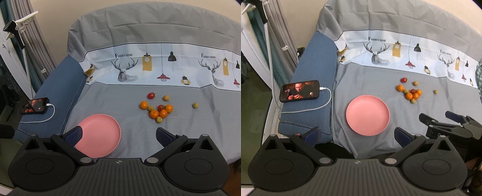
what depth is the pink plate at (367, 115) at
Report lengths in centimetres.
51.5 centimetres
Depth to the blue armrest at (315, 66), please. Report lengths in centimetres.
46.1 centimetres
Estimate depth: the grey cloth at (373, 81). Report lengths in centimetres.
61.9 centimetres
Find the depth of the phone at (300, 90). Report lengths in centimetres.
37.3 centimetres
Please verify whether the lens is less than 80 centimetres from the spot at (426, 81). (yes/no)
yes
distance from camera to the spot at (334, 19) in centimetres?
53.5 centimetres
